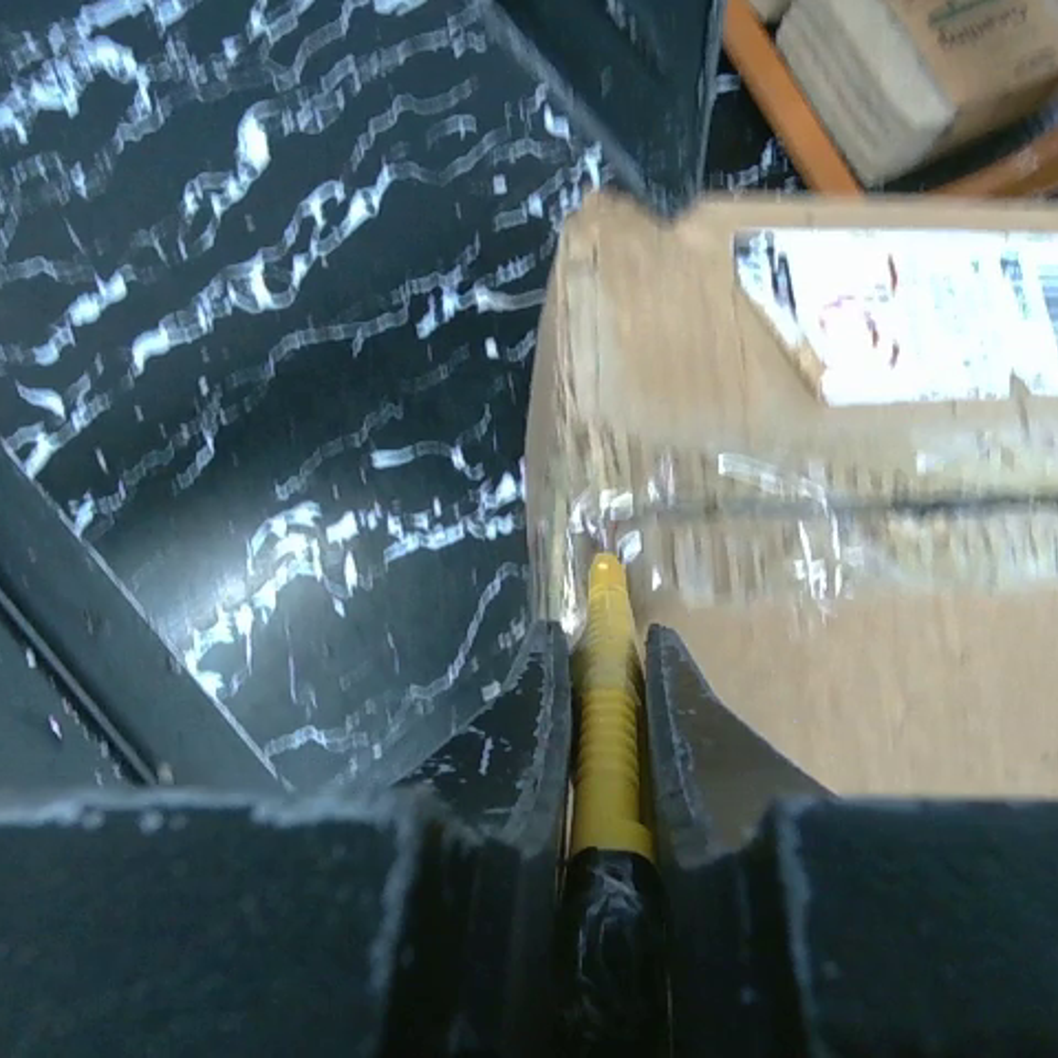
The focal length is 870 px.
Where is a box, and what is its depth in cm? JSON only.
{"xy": [904, 78], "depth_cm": 40.6}
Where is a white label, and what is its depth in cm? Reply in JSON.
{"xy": [904, 314], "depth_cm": 23.9}
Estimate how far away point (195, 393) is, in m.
0.393
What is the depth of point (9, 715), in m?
0.352
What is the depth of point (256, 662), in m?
0.373
